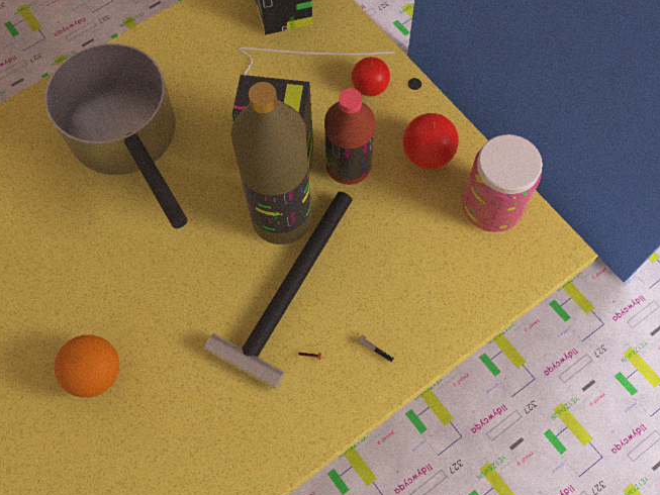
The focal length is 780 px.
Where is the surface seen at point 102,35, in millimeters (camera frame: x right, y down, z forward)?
(-587, -546, 2006)

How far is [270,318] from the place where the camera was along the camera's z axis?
1.041 meters

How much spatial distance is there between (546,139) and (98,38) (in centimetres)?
115.4

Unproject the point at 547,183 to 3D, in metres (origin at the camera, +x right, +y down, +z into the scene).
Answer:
(0.490, -0.145, 1.752)

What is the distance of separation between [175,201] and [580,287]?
3.438ft

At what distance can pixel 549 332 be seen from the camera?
5.509 feet

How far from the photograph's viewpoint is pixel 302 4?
1.215 metres

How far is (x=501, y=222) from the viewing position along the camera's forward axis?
1080 mm

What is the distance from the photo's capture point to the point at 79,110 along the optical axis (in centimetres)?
120.0

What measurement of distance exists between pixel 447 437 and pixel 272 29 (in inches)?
34.76

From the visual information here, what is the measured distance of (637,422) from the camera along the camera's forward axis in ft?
5.253

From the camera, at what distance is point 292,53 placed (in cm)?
124.2

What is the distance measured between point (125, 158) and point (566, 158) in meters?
0.943

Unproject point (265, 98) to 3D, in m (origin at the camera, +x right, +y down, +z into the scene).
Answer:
(-0.070, -0.161, 0.841)

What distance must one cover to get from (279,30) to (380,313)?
0.503 m

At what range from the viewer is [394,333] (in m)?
1.057

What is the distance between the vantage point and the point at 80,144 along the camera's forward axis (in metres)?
1.085

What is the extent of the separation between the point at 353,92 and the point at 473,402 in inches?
33.58
